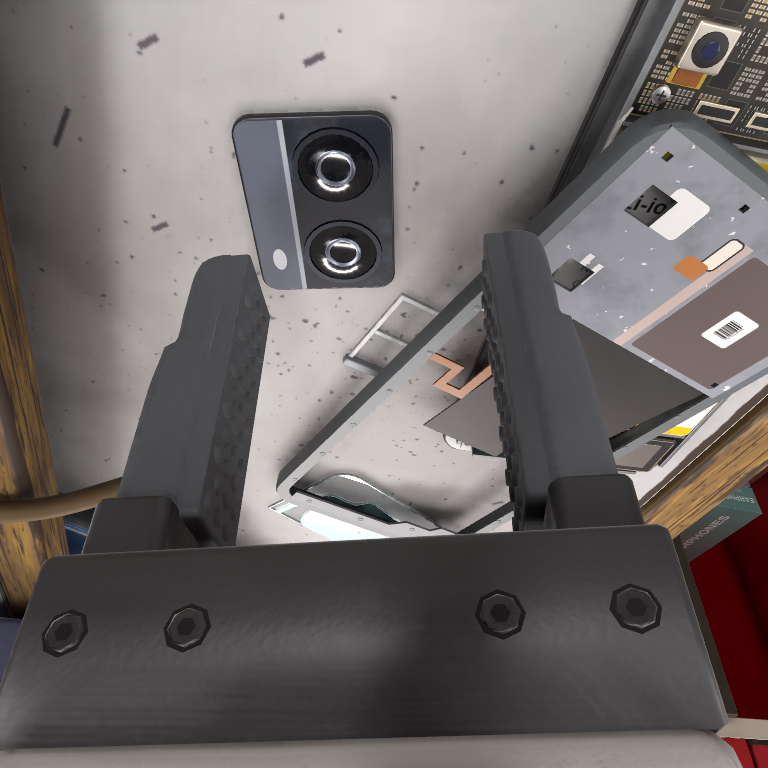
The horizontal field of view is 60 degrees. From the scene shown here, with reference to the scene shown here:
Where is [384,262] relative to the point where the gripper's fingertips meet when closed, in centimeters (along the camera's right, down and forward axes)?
(0.3, -0.7, 2.2)

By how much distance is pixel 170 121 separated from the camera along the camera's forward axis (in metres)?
0.127

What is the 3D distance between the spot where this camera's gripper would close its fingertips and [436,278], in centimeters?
3.2

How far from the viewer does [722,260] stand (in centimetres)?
13.5

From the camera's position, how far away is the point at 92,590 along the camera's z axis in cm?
7.1

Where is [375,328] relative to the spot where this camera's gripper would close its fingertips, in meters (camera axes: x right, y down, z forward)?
(0.000, 0.007, 0.039)

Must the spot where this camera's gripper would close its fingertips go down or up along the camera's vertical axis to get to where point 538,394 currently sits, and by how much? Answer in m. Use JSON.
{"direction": "down", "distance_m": 0.022}

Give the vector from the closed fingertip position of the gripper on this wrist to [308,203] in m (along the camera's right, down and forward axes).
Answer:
(-0.013, -0.017, 0.010)

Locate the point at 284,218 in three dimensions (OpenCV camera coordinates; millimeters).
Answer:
(-21, -35, 141)

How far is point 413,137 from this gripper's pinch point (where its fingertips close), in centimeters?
2.9

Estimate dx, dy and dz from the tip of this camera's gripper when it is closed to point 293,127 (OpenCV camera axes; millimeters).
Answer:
(-15, -28, -3)

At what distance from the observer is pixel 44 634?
6.8 centimetres

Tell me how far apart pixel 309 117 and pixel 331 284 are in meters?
0.041

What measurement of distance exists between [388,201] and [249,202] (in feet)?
0.095

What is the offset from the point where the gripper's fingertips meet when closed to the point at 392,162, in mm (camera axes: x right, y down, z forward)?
(4, -23, 3)

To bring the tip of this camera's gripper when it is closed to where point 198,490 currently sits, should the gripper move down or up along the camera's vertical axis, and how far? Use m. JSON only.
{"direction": "down", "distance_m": 0.035}

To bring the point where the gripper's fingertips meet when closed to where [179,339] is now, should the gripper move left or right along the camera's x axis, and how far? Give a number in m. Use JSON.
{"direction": "left", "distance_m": 0.031}

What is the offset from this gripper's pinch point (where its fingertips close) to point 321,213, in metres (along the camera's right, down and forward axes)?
(-0.011, -0.015, 0.012)

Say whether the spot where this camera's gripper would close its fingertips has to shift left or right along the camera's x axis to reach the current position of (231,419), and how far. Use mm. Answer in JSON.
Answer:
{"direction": "left", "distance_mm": 22}

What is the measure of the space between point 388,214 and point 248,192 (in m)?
0.029
